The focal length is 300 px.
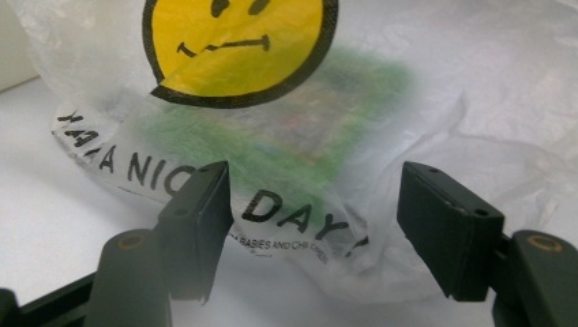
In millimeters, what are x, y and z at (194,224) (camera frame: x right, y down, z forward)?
(-21, 14, 67)

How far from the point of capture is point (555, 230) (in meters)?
0.15

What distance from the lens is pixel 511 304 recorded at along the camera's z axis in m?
0.06

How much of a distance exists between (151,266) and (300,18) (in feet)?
0.35

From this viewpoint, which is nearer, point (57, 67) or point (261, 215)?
point (261, 215)

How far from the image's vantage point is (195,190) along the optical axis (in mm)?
80

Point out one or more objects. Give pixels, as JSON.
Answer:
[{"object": "plastic bag", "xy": [382, 109]}]

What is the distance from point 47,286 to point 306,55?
0.487 ft

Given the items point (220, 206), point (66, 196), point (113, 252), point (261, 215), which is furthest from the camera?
point (66, 196)

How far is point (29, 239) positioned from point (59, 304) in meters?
0.12

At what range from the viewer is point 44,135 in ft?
0.60

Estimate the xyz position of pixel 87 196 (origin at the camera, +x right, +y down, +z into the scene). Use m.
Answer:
(-0.106, 0.018, 0.155)

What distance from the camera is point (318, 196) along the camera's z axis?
127mm

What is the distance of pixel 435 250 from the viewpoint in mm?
81

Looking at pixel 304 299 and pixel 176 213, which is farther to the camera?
pixel 304 299

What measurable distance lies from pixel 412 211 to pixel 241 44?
0.10 meters

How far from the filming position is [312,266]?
12.8 cm

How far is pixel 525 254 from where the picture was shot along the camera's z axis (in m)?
0.06
